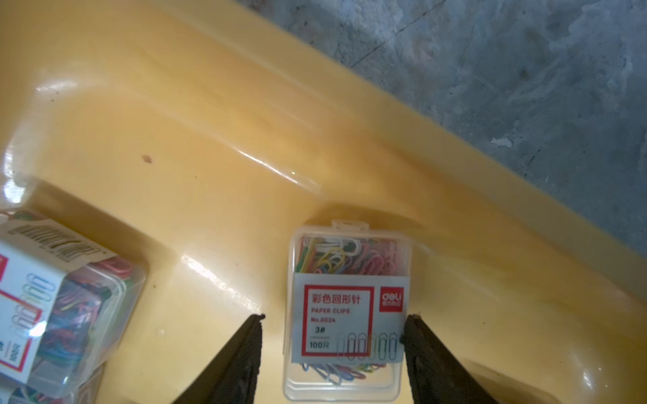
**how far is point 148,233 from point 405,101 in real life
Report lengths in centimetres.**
14.4 centimetres

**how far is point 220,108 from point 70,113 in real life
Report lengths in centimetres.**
6.9 centimetres

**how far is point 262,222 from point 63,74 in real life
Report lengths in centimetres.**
10.3 centimetres

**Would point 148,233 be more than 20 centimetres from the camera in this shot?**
no

